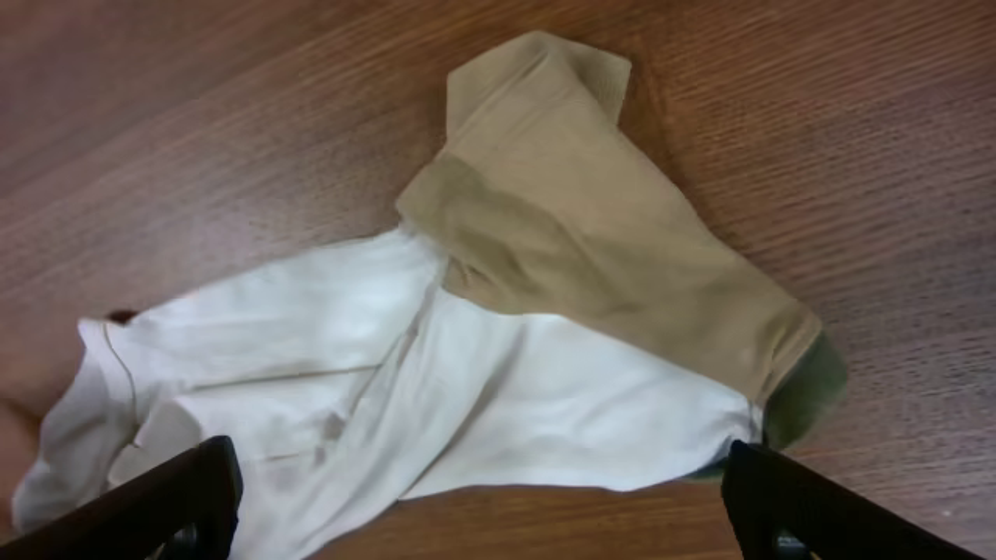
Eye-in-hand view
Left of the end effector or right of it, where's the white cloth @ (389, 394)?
That's left.
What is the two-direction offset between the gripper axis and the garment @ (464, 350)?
In gripper coordinates, pointing the fingers straight at the garment @ (464, 350) calls for a shift of 1 cm to the left and 4 cm down.
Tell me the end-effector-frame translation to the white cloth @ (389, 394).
Move 4 cm to the left, 6 cm down and 10 cm forward.
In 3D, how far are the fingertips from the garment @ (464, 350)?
Close to 11 cm.
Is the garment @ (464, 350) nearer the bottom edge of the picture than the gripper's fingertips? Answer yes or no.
No.
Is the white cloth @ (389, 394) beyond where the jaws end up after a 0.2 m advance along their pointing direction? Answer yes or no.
No.
